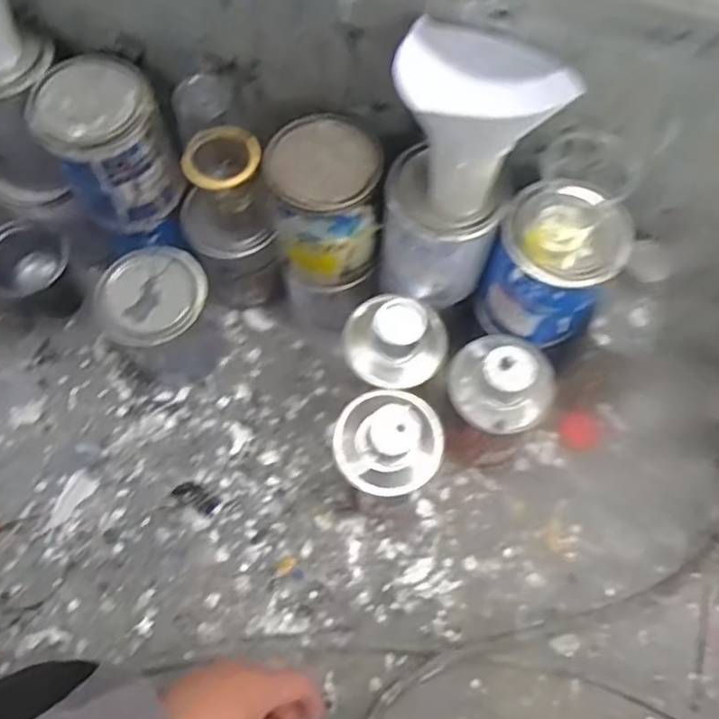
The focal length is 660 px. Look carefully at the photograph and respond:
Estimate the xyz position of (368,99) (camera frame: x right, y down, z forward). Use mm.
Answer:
(9, -240, 598)

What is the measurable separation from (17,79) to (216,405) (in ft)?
1.26

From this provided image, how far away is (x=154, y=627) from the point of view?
0.69 m

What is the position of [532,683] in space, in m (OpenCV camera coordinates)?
(0.175, 0.325, 0.662)

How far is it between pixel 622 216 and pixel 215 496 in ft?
1.66

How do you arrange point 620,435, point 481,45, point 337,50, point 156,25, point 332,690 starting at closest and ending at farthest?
1. point 481,45
2. point 337,50
3. point 156,25
4. point 332,690
5. point 620,435

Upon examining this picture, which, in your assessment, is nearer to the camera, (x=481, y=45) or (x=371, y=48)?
(x=481, y=45)

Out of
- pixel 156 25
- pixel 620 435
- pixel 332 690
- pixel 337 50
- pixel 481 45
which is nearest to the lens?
pixel 481 45

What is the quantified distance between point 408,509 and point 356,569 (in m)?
0.09

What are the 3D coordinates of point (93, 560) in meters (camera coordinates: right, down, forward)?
(-0.283, 0.214, 0.720)

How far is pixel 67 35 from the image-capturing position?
63.5cm

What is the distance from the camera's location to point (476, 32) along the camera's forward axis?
49.7 cm

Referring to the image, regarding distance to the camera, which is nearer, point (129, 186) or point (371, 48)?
point (371, 48)

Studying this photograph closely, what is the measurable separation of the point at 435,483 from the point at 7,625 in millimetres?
467

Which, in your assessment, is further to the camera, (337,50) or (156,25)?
(156,25)

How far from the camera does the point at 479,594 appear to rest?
0.70 metres

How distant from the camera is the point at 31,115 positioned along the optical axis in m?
0.61

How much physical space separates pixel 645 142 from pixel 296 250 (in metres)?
0.32

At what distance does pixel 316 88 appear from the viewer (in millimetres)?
603

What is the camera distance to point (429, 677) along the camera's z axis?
65.0cm

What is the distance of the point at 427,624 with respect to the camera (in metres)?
0.69

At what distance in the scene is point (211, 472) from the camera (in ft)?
2.45

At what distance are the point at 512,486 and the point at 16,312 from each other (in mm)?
636
